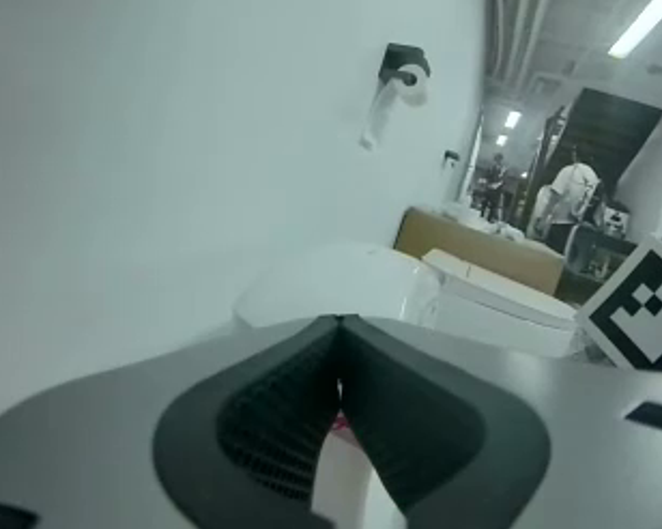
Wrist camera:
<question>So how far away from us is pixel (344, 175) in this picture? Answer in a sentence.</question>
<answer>From where the picture was taken, pixel (344, 175) is about 79.3 centimeters away.</answer>
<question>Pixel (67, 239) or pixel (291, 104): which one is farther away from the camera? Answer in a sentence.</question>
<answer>Between pixel (67, 239) and pixel (291, 104), the one lying at greater depth is pixel (291, 104).</answer>
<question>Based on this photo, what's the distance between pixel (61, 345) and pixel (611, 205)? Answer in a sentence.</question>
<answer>The distance of pixel (61, 345) from pixel (611, 205) is about 557.7 centimeters.</answer>
